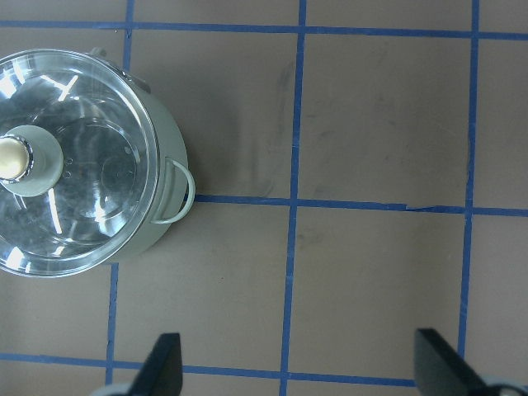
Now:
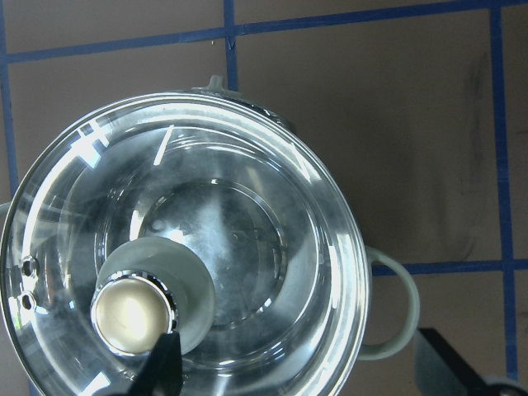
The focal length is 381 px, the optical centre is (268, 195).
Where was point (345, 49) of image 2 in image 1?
[203, 48]
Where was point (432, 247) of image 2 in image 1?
[246, 186]
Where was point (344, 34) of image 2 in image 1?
[204, 37]
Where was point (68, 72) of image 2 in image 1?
[12, 38]
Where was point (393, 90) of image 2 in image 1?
[232, 78]
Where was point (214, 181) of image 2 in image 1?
[94, 119]
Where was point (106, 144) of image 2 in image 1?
[18, 80]
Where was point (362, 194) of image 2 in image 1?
[204, 145]
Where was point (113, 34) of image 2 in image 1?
[47, 16]
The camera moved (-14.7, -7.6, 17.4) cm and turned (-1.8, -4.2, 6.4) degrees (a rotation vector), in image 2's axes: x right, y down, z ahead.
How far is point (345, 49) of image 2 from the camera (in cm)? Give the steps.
Match in image 1: (203, 48)
Lens distortion: small
Corrected for the turn = (203, 48) rotated by (1.8, 4.2, -6.4) degrees = (214, 43)
Shift in x = 214 - 345 = -131 px
Pixels from centre = 214 - 268 = -54 px
Depth = (focal length · move right - pixels from centre · move ahead) / shift = (381 · (-14.7) - (-54) · 17.4) / (-131) = (-5600.7 - (-939.6)) / (-131) = -4661.1 / (-131) = 35.6 cm
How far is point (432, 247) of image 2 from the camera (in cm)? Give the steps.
Match in image 1: (246, 186)
Lens distortion: small
Corrected for the turn = (246, 186) rotated by (1.8, 4.2, -6.4) degrees = (272, 175)
Shift in x = 272 - 432 = -160 px
Pixels from centre = 272 - 268 = 4 px
Depth = (focal length · move right - pixels from centre · move ahead) / shift = (381 · (-14.7) - 4 · 17.4) / (-160) = (-5600.7 - 69.6) / (-160) = -5670.3 / (-160) = 35.4 cm
